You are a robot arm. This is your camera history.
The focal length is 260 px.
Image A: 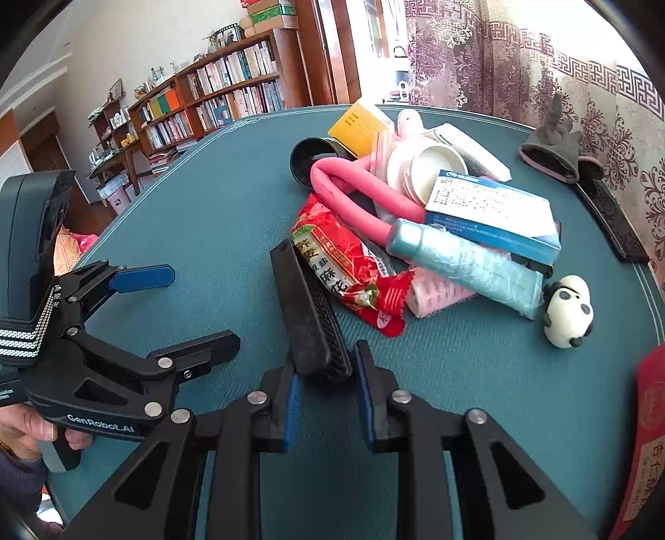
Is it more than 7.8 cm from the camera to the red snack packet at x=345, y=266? yes
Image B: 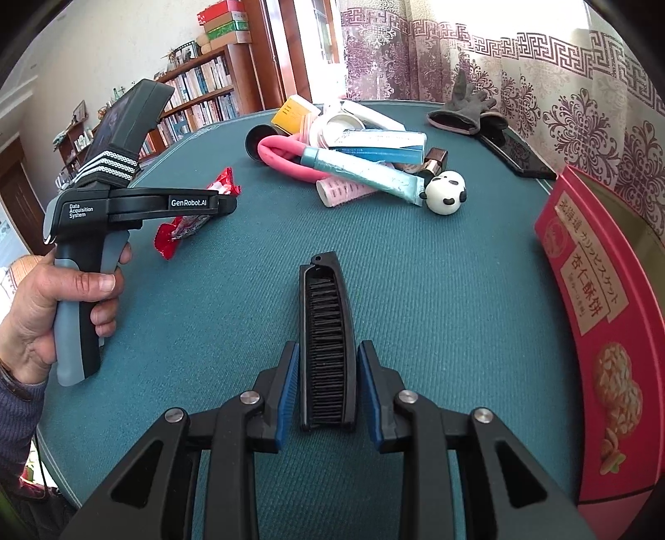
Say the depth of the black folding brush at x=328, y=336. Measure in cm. About 12.4 cm.
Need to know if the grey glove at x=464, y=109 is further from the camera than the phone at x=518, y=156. yes
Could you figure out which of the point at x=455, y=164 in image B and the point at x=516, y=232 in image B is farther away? Probably the point at x=455, y=164 in image B.
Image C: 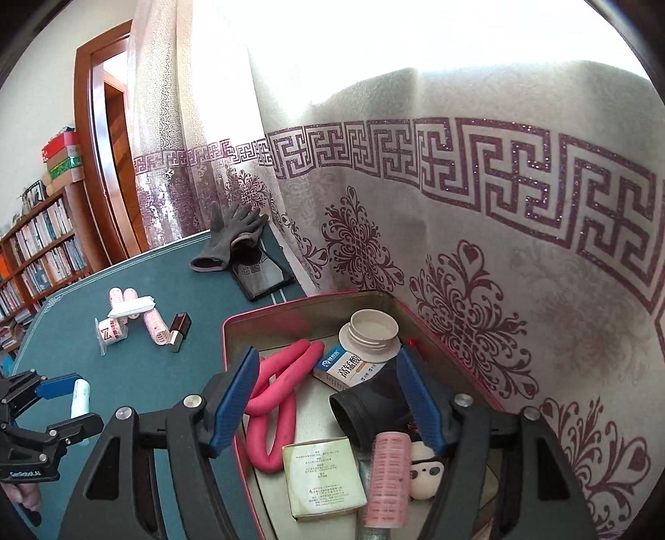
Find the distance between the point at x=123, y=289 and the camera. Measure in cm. Estimated at 42.3 cm.
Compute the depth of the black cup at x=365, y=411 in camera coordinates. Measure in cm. 15.8 cm, roughly.
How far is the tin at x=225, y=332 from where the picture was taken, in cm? Depth: 21.4 cm.
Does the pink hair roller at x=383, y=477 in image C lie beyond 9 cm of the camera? yes
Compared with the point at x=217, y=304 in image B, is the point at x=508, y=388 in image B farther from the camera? no
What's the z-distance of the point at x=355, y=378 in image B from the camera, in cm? I'd say 10.8 cm.
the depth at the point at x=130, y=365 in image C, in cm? Close to 26.3 cm.
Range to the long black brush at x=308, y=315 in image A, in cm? Maybe 11.3 cm.
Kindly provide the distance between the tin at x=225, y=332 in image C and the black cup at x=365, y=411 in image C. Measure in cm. Somewhere around 13.7 cm.
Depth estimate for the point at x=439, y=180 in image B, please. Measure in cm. Estimated at 17.5 cm.
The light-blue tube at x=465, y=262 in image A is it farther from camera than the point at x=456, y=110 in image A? no
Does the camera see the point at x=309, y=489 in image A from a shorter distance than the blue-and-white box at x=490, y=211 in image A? yes
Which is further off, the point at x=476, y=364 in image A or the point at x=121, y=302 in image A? The point at x=121, y=302 in image A is the farther one.
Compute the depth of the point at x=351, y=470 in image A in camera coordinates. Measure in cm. The camera is 9.3 cm from the point at x=351, y=470 in image A.
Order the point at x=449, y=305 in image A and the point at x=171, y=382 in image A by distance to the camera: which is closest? The point at x=171, y=382 in image A, it seems.
